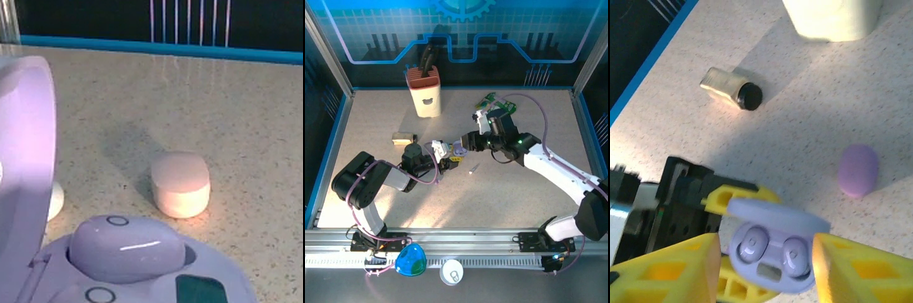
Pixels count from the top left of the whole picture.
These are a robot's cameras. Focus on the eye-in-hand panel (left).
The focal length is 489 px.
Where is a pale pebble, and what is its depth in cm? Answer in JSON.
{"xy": [179, 184], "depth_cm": 33.4}
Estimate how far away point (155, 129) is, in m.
0.46
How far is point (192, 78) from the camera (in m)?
0.57
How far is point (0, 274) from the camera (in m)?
0.08
